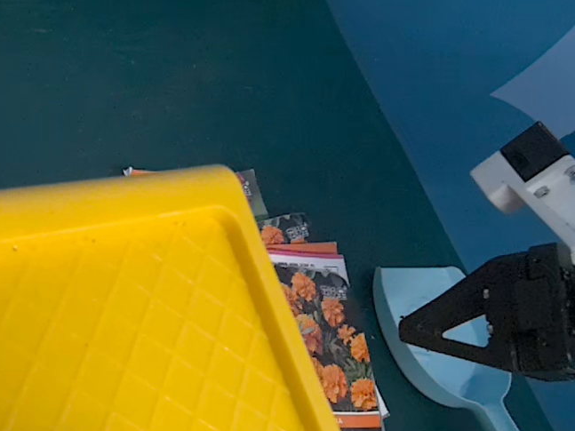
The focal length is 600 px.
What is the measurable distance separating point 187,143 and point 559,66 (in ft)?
1.243

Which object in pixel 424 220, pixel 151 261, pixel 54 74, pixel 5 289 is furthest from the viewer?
pixel 424 220

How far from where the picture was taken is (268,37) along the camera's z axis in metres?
0.643

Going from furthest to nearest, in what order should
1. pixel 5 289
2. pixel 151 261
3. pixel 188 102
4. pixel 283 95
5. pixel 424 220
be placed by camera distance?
1. pixel 424 220
2. pixel 283 95
3. pixel 188 102
4. pixel 151 261
5. pixel 5 289

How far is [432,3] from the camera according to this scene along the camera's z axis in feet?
2.456

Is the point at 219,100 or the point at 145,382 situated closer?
the point at 145,382

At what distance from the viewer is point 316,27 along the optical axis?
716mm

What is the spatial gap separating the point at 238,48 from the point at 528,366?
1.121ft

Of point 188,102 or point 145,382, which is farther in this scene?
point 188,102

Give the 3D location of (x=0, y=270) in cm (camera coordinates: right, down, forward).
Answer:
(-6.0, 1.1, 11.7)

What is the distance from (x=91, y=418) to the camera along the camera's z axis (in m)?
0.118

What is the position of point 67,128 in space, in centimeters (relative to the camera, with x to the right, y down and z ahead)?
(-15.1, -5.9, 40.6)

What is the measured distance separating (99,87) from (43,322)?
35.8cm

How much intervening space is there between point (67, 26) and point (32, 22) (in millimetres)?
32

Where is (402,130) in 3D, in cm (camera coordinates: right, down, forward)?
(11.4, -8.7, 78.7)

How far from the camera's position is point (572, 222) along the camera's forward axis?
45.2cm

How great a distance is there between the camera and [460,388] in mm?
579

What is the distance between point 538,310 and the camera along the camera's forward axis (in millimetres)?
426

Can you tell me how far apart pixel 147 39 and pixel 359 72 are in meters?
0.294

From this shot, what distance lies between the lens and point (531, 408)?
71.7cm

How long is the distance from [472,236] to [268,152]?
296 millimetres

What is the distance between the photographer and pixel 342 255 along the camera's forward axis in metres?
0.584
